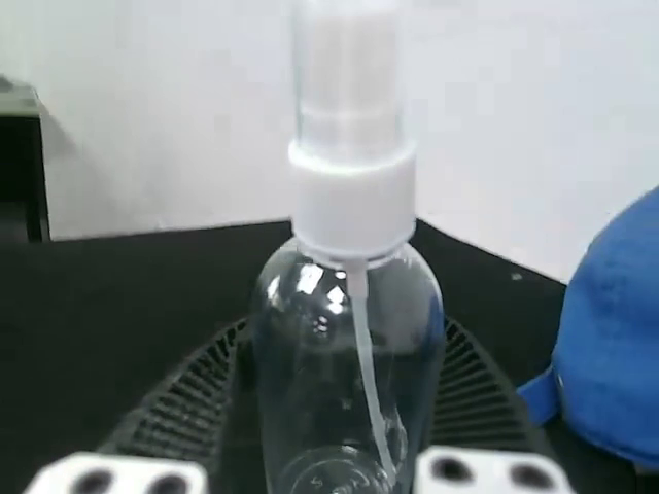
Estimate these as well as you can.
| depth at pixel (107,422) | 194mm. |
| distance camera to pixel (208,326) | 259mm. |
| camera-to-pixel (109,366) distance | 225mm. |
